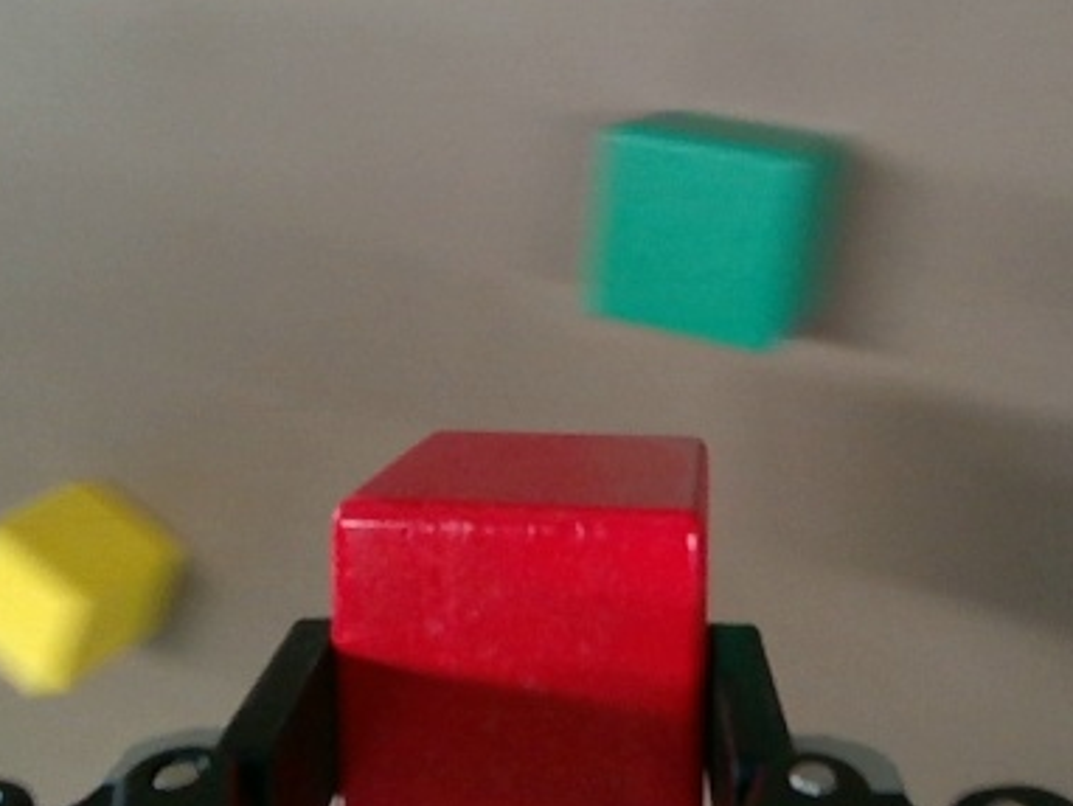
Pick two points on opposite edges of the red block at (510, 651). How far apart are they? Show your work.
True size ≈ 5.0 cm
Edge pixels: (332, 647), (702, 657)
Size in pixels = √((702 − 332)² + (657 − 647)²) = 370 px
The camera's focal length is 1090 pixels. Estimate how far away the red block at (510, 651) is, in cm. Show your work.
Depth = focal length × true size / size in pixels = 1090 × 5.0 / 370 = 14.7 cm
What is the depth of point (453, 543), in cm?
14.4
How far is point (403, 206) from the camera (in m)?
0.344
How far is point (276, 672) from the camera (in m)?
0.140
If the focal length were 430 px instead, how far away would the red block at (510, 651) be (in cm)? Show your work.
Depth = focal length × true size / size in pixels = 430 × 5.0 / 370 = 5.8 cm
